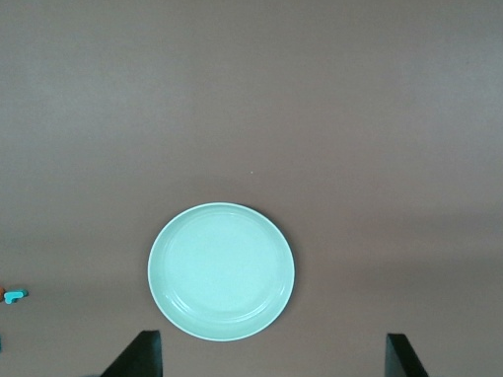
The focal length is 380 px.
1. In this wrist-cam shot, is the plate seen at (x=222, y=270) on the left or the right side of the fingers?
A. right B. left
B
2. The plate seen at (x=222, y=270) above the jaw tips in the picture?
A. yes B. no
A
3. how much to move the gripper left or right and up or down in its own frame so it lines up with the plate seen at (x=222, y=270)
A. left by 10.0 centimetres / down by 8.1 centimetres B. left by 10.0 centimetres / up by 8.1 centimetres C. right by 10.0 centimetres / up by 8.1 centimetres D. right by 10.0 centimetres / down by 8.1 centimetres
A
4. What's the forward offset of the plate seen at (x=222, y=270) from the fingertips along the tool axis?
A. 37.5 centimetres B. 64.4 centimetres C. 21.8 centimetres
A
